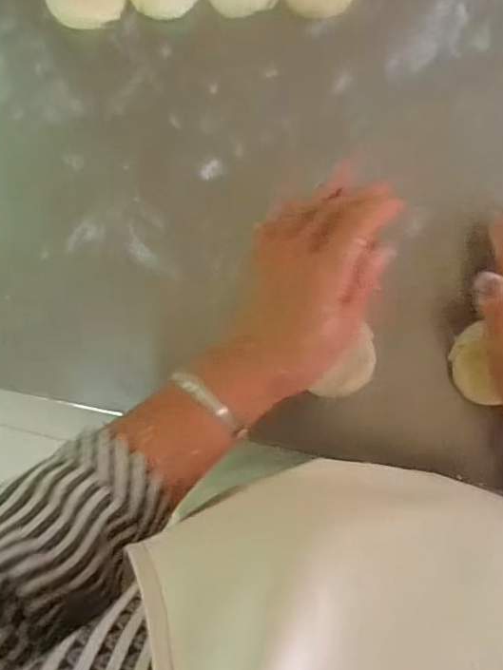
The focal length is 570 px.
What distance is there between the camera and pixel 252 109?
44.4 centimetres

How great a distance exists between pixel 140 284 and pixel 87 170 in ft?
0.32

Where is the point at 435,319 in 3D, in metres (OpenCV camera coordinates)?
(0.143, -0.012, 0.440)

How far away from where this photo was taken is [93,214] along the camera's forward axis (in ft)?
1.45

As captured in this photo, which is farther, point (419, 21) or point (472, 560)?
point (419, 21)

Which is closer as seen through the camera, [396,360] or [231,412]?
[231,412]

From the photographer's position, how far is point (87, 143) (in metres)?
0.45

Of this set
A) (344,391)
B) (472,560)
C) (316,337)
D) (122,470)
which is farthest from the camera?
(344,391)

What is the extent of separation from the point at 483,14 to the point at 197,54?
21.8 cm

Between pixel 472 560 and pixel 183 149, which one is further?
pixel 183 149

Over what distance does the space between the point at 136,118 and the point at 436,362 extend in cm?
30.1

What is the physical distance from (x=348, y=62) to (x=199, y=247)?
0.18 metres

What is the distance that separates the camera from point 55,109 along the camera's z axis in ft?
1.47

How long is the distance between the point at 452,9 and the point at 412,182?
13.3cm

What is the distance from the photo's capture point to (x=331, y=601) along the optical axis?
200mm

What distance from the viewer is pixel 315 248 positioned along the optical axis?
35.9 centimetres

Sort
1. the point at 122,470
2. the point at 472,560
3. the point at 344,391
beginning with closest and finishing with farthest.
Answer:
the point at 472,560, the point at 122,470, the point at 344,391

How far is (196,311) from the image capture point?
43.3 cm

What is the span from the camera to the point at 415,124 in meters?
0.44

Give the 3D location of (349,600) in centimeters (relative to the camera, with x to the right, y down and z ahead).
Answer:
(3.6, 9.6, 20.2)

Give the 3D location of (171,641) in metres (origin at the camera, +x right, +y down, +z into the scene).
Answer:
(-0.028, 0.109, 0.199)

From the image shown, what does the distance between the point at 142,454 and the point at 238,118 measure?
27.0cm

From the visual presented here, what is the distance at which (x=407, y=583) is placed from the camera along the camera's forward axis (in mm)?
216
